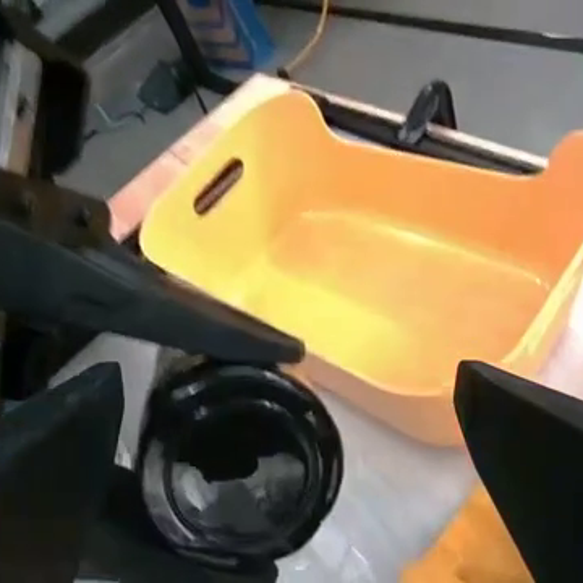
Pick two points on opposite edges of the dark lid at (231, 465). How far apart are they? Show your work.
True size: about 4.3 cm
Edges: (138, 454), (340, 479)
Size in pixels = sqrt((340 - 138)^2 + (479 - 454)^2) = 204 px
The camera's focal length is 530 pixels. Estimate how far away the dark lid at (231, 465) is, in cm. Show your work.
Distance = focal length * true size / size in pixels = 530 * 4.3 / 204 = 11.2 cm
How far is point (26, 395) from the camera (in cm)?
15.3
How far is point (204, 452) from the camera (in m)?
0.110
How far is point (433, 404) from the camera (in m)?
0.275
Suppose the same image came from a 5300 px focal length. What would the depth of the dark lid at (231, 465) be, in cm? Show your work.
Distance = focal length * true size / size in pixels = 5300 * 4.3 / 204 = 111.7 cm
